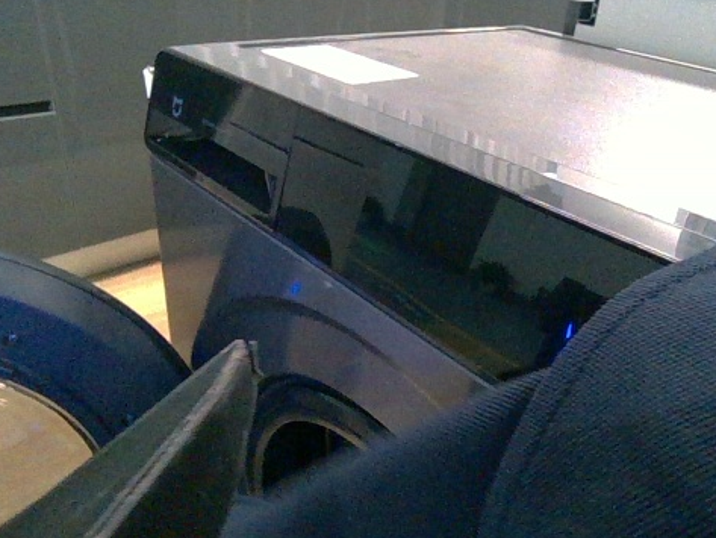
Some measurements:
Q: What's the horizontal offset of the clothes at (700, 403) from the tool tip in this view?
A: Right 2.5 cm
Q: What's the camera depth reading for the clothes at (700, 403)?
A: 7.1 cm
